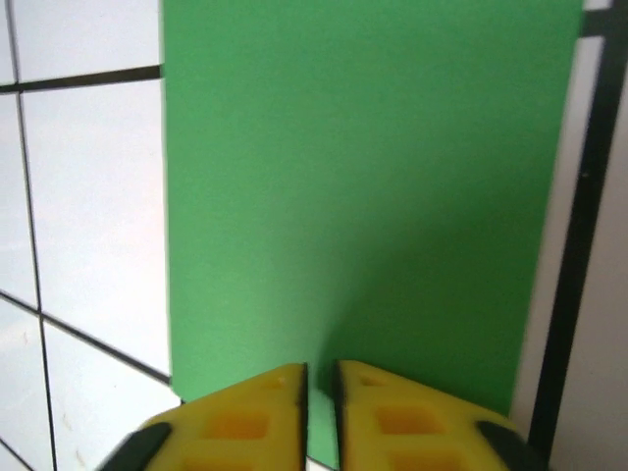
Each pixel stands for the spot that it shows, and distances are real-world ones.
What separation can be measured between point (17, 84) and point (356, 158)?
159 millimetres

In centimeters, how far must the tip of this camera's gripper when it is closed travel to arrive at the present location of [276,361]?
1.7

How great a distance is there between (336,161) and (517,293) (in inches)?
1.79

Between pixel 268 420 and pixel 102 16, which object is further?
pixel 102 16

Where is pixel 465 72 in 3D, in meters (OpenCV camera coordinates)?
(0.028, -0.030, 0.070)

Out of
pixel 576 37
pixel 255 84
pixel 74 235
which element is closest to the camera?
pixel 576 37

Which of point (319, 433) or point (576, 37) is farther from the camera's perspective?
point (319, 433)

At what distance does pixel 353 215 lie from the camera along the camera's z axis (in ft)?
0.283

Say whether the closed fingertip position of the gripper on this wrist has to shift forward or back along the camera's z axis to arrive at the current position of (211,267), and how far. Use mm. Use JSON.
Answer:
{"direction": "forward", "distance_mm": 20}

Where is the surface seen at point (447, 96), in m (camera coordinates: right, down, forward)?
(0.025, -0.027, 0.072)

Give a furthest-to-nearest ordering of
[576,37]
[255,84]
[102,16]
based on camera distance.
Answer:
[102,16]
[255,84]
[576,37]

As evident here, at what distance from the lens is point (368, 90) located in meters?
0.080

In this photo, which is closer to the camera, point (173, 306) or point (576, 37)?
point (576, 37)

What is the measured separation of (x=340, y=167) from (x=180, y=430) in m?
0.060

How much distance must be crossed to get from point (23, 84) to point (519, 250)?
19.0 centimetres

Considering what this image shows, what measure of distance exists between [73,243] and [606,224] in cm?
17.1

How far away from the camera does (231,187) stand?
0.104 metres

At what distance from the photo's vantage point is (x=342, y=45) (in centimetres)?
8.1

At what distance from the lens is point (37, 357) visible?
0.189 metres

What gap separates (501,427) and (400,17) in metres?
0.075

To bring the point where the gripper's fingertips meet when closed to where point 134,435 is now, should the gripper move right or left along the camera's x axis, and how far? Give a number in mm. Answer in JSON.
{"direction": "left", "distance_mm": 31}

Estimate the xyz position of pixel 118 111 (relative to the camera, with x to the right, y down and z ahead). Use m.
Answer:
(-0.064, -0.042, 0.126)

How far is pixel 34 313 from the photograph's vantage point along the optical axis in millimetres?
183

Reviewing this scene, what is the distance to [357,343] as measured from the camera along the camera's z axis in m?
0.091

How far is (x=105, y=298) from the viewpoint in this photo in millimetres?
147

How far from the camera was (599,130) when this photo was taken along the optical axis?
0.200 ft

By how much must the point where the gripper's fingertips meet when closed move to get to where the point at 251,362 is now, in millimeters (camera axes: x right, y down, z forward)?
(-20, 1, 17)
